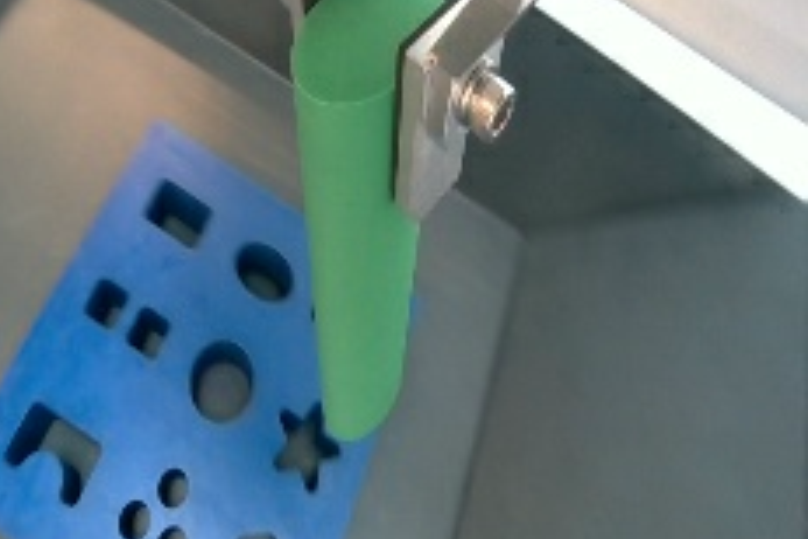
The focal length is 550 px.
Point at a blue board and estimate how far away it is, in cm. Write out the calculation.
Position in the image: (155, 439)
Edges: (44, 316), (355, 498)
Size in pixels = √((355 − 44)² + (498 − 316)²) = 360 px
Actual size ≈ 22.6 cm
Depth = focal length × actual size ÷ size in pixels = 550 × 22.6 ÷ 360 = 34.5 cm
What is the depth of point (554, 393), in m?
0.423
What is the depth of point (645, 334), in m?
0.401
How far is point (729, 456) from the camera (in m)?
0.335
